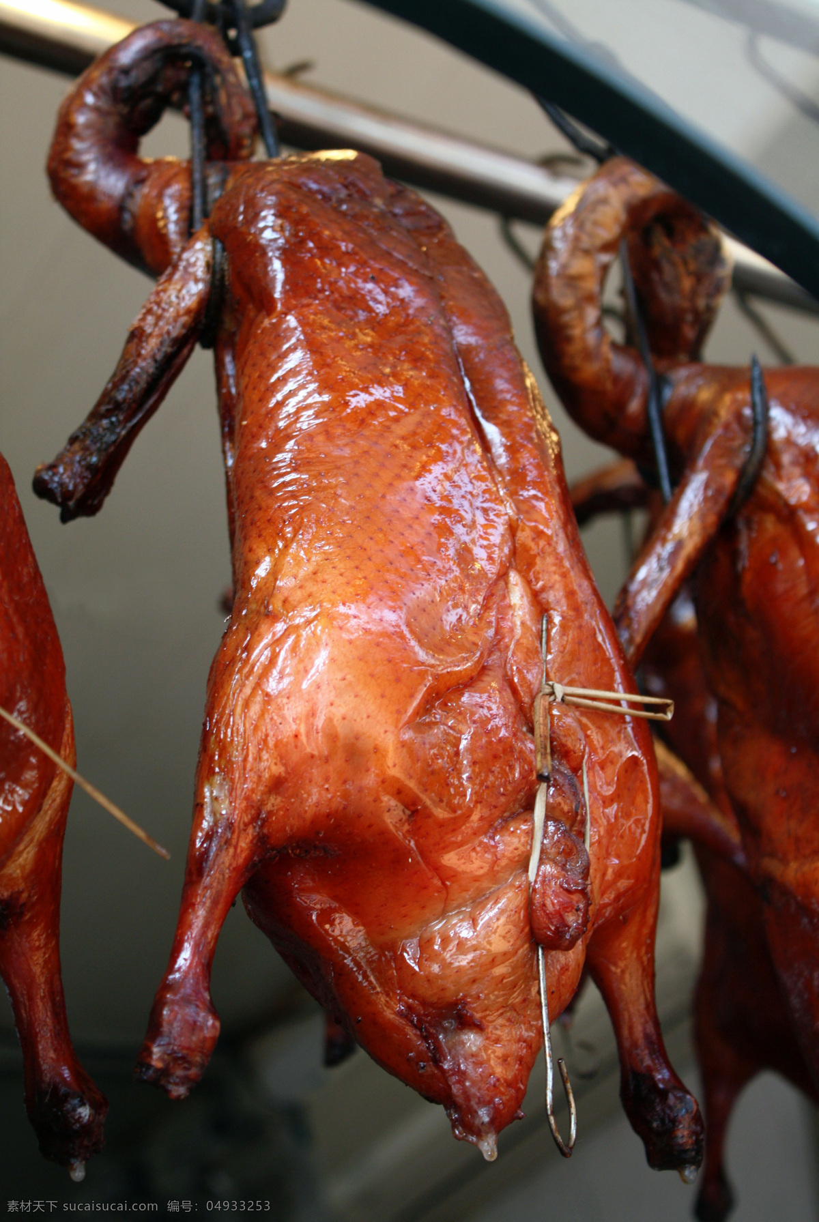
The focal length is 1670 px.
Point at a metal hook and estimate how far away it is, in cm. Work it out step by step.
Position in the image: (533, 871)
Edges: (544, 615), (566, 1157)
Size in pixels = √((566 - 544)² + (1157 - 615)²) = 542 px
Actual size ≈ 18.2 cm
Depth = focal length · actual size / size in pixels = 1670 · 18.2 / 542 = 56.1 cm
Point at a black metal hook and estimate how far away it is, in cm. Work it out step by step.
Position in the image: (630, 292)
Edges: (553, 102), (670, 497)
Size in pixels = √((670 - 553)² + (497 - 102)²) = 412 px
Actual size ≈ 19.8 cm
Depth = focal length · actual size / size in pixels = 1670 · 19.8 / 412 = 80.3 cm
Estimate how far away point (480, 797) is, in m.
0.55
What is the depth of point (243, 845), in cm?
51.7
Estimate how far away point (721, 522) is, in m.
0.70
